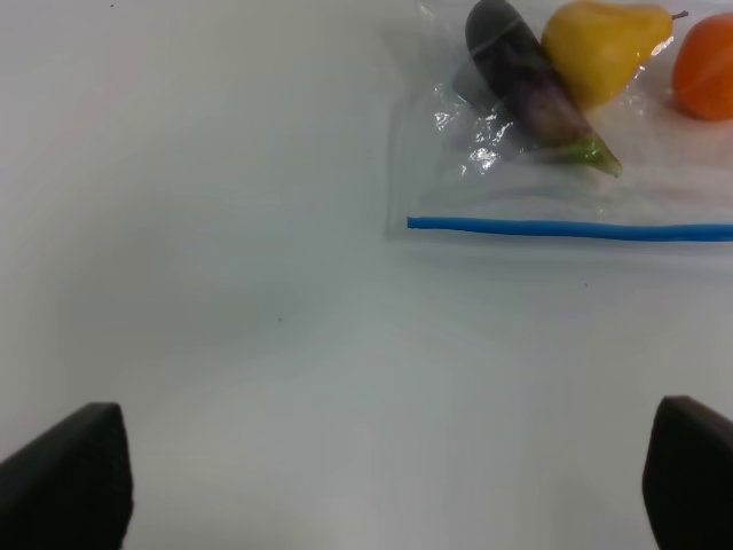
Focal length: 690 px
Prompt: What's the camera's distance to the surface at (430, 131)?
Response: Approximately 54.5 centimeters.

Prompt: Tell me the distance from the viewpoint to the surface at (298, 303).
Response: Approximately 45.7 centimeters.

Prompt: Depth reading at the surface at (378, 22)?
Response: Approximately 62.9 centimeters.

